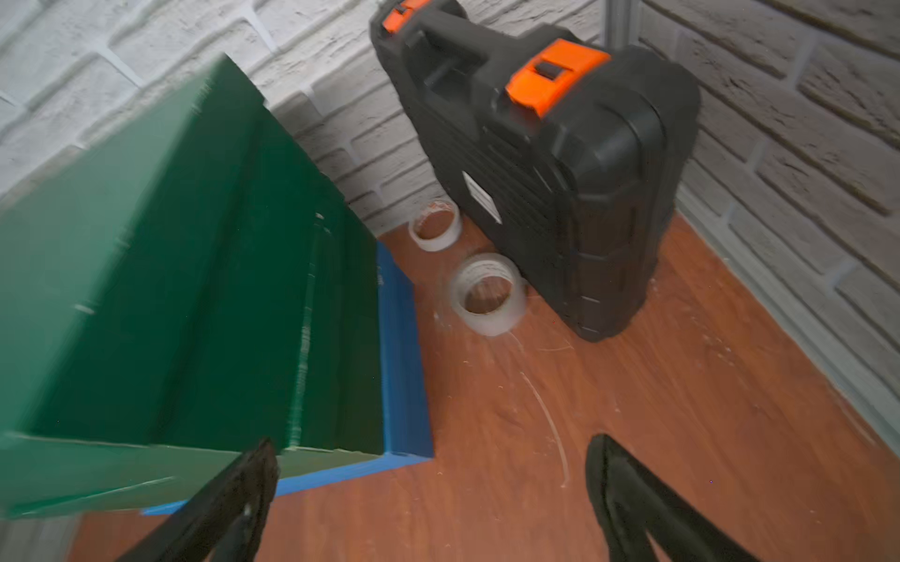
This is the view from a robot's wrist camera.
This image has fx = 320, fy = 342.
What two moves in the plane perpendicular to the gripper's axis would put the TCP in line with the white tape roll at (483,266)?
Right by 61 mm, down by 98 mm.

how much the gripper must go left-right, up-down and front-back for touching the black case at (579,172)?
Right by 74 mm, up by 59 mm, forward by 112 mm.

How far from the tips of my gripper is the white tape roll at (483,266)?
~362 mm.

